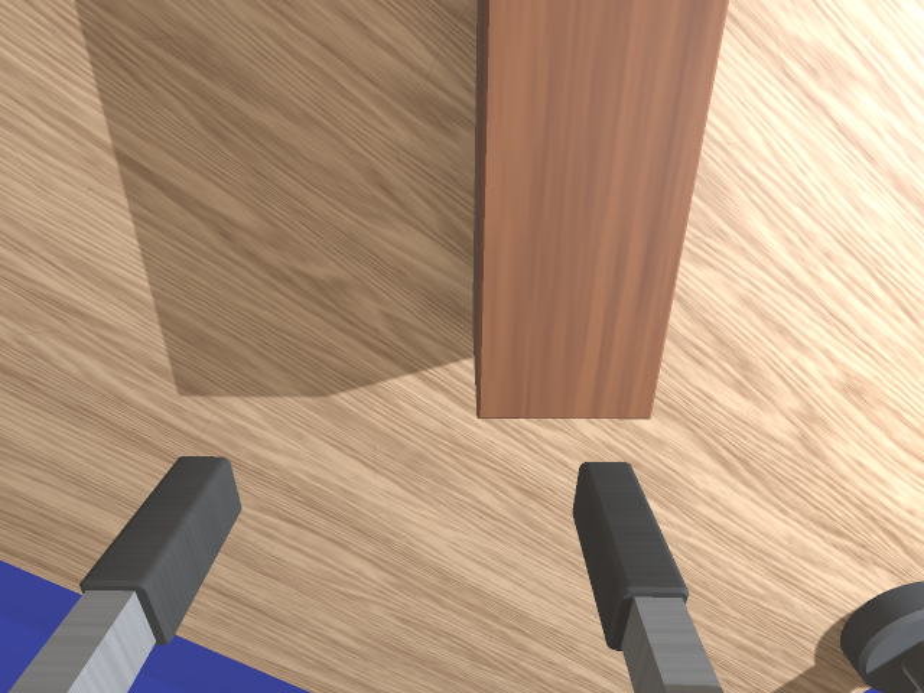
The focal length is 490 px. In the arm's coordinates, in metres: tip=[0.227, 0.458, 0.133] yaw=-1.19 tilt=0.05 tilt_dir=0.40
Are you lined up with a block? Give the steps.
Block: at (583, 197)
Where the gripper would land: (439, 276)
Offset right in the picture ≈ 0.044 m
Offset up in the picture ≈ 0.048 m
Picture right, in the arm's axes = (cos(yaw), sin(yaw)) = (cos(-1.19), sin(-1.19)) = (0.372, -0.928)
Picture up, in the arm's axes = (-sin(yaw), cos(yaw)) = (0.928, 0.372)
Move = offset right × picture right + offset up × picture up = 0.044 × (0.372, -0.928) + 0.048 × (0.928, 0.372) = (0.061, -0.023) m
Target = tip + move = (0.227, 0.458) + (0.061, -0.023) = (0.288, 0.435) m
Distance to move = √(0.061² + (-0.023)²) = 0.065 m
Lined up (within 0.02 m)? 0.065 ≥ 0.02, so no
